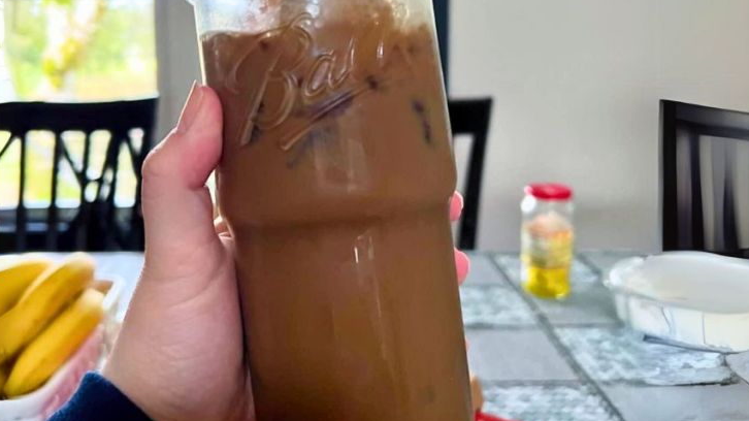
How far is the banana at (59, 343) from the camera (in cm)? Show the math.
Edges: (5, 396), (104, 297)
Physical size ≈ 12.3 cm
Apparent size = √((104 - 5)² + (396 - 297)²) = 140 px
Focal length ≈ 680 px
Distance from the camera = focal length · physical size / apparent size = 680 · 12.3 / 140 = 59.7 cm
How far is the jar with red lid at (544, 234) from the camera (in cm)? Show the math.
Edges: (547, 182), (546, 299)
Physical size ≈ 13.5 cm
Apparent size = √((547 - 546)² + (299 - 182)²) = 117 px
Distance from the camera = focal length · physical size / apparent size = 680 · 13.5 / 117 = 78.5 cm
